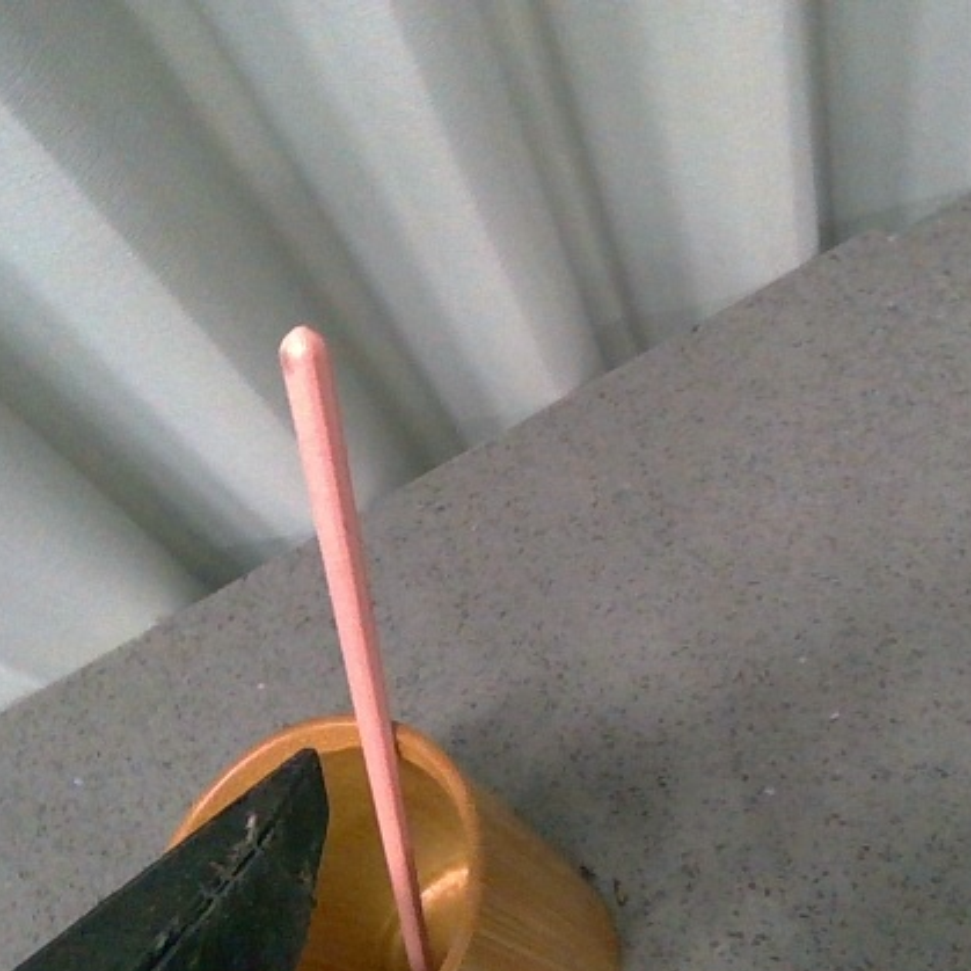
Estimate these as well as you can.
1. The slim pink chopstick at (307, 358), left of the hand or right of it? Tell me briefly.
Left!
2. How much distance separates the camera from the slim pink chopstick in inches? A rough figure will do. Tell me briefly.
About 7 inches from the camera.
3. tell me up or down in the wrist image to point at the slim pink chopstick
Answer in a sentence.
Camera frame says up.
